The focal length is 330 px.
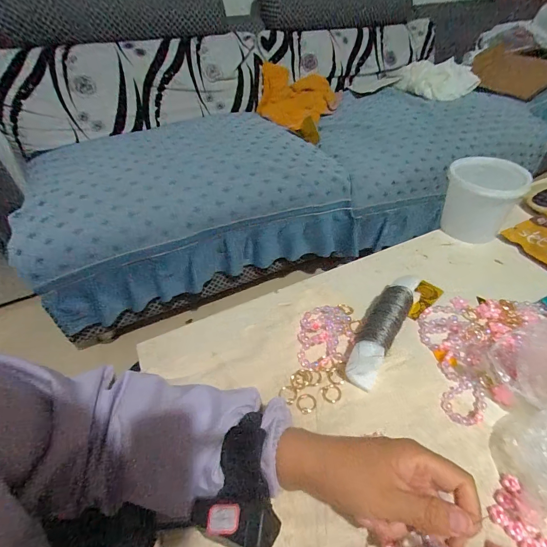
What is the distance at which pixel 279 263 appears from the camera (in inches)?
45.62

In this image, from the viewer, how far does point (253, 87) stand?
138.9 centimetres

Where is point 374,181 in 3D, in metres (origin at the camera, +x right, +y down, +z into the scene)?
(0.340, -0.300, 1.060)

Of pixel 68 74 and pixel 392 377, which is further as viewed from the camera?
pixel 68 74

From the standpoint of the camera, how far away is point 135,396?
0.331 metres

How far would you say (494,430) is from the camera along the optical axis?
1.083 ft

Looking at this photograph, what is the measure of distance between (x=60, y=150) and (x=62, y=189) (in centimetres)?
30.0

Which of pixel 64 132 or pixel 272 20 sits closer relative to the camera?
pixel 64 132

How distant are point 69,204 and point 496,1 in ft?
7.497

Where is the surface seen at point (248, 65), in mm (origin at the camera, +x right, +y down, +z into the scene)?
(-84, -793, 1302)

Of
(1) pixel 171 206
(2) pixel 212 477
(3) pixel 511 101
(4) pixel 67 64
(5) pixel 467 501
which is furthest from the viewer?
(3) pixel 511 101

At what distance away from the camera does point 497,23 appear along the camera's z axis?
1.732 meters

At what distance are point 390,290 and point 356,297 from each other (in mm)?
51

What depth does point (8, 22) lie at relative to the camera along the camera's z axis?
1.148 metres

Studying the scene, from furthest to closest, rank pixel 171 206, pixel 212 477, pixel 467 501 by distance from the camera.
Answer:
pixel 171 206 → pixel 212 477 → pixel 467 501

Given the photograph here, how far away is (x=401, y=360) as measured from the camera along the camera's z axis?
405 millimetres

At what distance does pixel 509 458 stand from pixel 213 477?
293mm

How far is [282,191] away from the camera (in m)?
0.983

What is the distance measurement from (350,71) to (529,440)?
5.308 ft

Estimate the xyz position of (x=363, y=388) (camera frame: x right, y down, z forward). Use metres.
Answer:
(0.110, 0.139, 0.380)

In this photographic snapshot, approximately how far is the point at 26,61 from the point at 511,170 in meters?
1.404

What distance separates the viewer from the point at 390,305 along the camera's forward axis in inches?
16.87

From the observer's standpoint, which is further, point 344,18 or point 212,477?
point 344,18
